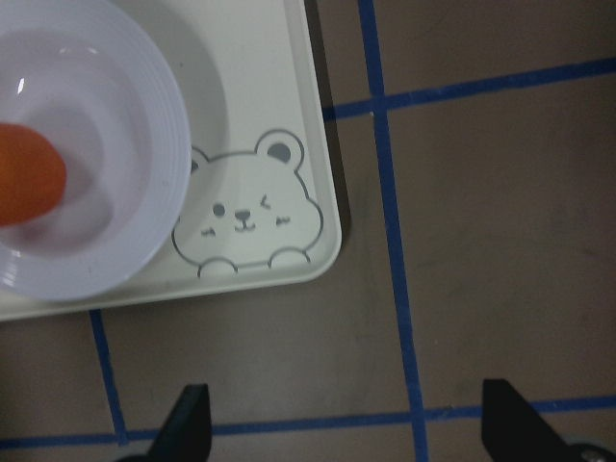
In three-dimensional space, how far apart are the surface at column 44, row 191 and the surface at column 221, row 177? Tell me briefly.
Around 12.7 cm.
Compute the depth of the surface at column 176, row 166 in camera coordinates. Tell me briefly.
The depth is 32.7 cm.
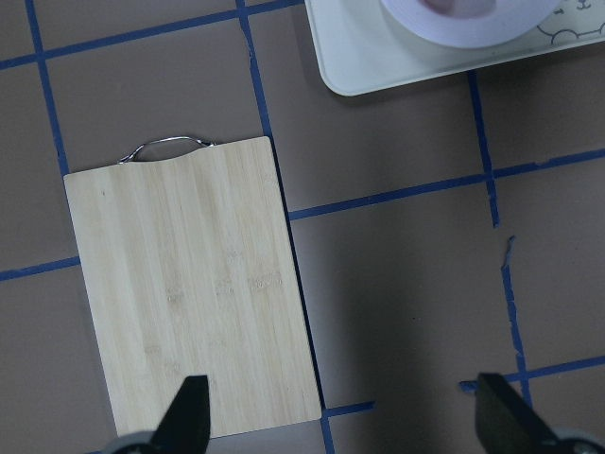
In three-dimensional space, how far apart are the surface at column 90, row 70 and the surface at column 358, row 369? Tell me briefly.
Around 46.7 cm.
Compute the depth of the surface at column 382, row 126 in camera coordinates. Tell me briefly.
The depth is 50.1 cm.
